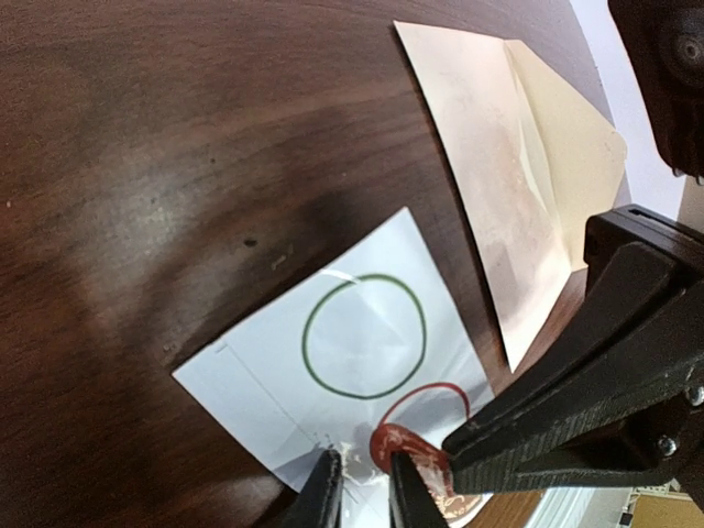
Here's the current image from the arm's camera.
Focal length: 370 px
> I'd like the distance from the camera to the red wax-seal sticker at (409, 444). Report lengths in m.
0.095 meters
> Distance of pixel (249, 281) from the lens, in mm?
85 millimeters
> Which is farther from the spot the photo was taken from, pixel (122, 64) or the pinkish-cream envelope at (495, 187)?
the pinkish-cream envelope at (495, 187)
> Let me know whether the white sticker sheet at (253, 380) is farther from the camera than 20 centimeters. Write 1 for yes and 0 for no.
0
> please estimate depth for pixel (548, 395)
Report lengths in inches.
2.8 inches
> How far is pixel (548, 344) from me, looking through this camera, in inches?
7.8 inches
